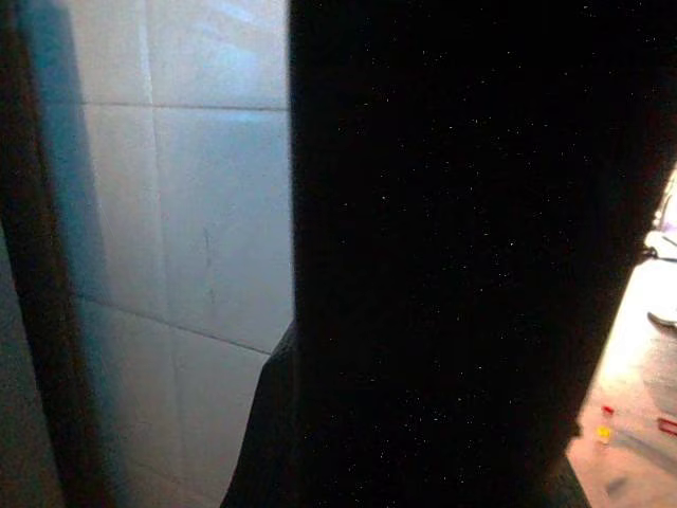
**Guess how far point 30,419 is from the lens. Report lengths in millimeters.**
That's 457 mm.

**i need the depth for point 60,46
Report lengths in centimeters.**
Somewhere near 42.9 cm.

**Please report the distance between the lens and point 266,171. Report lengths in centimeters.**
Roughly 36.4 cm from the viewpoint.

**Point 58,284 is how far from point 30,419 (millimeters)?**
149 mm

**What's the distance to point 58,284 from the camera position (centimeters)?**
It's about 51.5 cm away.

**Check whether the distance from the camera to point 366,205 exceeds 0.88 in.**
Yes.

